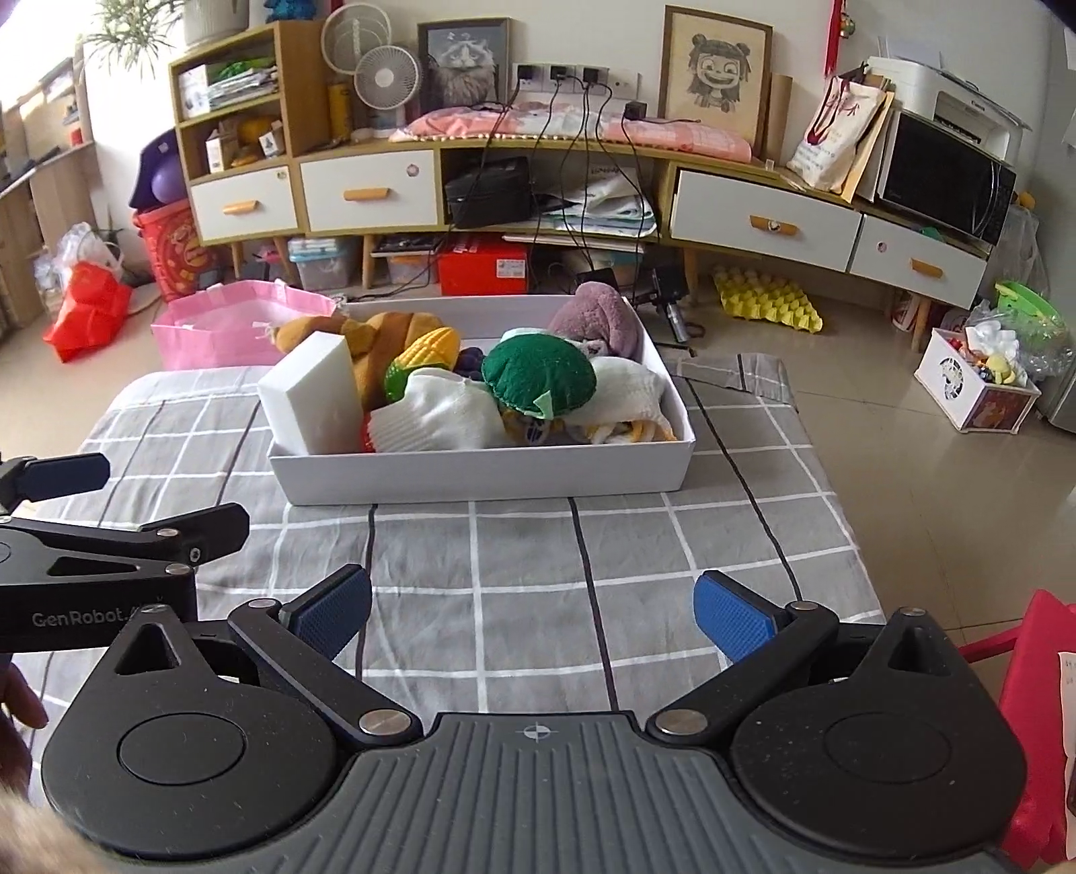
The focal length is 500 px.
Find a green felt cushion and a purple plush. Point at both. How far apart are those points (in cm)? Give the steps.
Green felt cushion: pixel (538, 376), depth ≈ 29.9 cm
Purple plush: pixel (599, 316), depth ≈ 40.8 cm
Gap in the image plane ≈ 8.7 cm
Depth gap = 40.8 - 29.9 = 10.9 cm
Distance = √(gap in the image plane² + depth gap²) = √(8.7² + 10.9²) = 13.9 cm
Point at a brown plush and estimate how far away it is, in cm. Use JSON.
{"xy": [377, 336], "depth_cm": 37.3}
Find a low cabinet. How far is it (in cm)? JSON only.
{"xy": [471, 181], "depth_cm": 103.4}
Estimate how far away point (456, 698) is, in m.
0.23
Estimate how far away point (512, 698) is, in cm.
23.2
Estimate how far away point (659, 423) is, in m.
0.33
